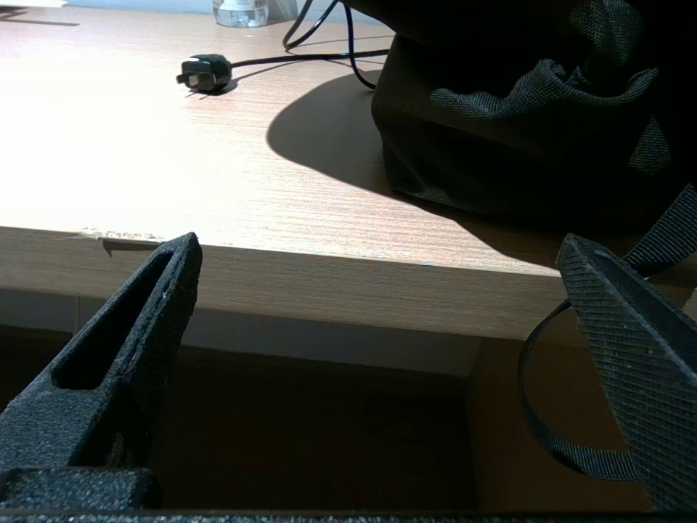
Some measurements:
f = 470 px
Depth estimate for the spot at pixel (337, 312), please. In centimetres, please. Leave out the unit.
21.7
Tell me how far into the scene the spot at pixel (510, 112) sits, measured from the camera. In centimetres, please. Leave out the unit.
18.3
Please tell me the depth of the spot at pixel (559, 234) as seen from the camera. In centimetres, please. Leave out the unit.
21.9
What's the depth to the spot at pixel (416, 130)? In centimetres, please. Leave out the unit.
21.8
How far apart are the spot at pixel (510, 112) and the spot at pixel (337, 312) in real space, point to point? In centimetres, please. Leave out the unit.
11.2
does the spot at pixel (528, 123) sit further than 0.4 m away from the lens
No.
